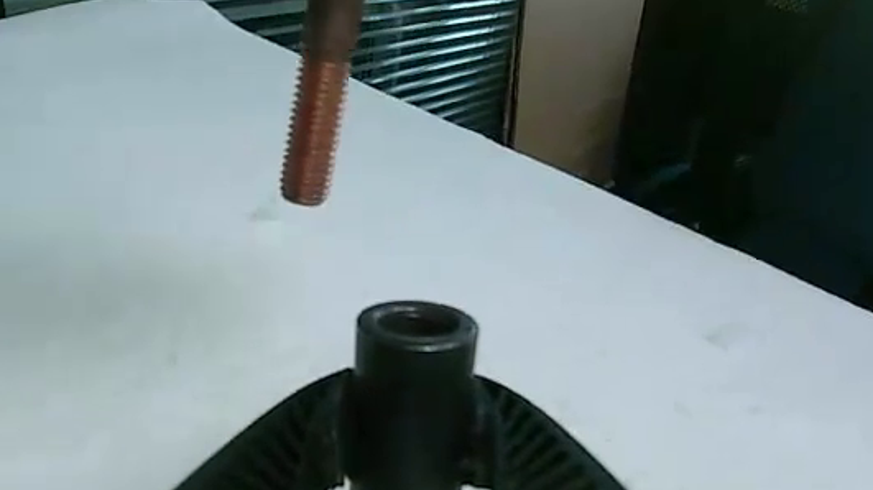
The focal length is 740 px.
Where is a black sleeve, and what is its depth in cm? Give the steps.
Position in the image: (416, 423)
Edge pixels: (345, 415), (474, 435)
Span in the image = sqrt((474 - 345)^2 + (435 - 415)^2) = 131 px
Actual span: about 2.2 cm
Depth = focal length * actual span / span in the image = 740 * 2.2 / 131 = 12.4 cm
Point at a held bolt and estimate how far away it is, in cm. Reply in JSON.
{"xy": [319, 74], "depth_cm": 12.2}
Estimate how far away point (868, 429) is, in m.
0.329
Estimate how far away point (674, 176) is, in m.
0.827
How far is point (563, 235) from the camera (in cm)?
43.8
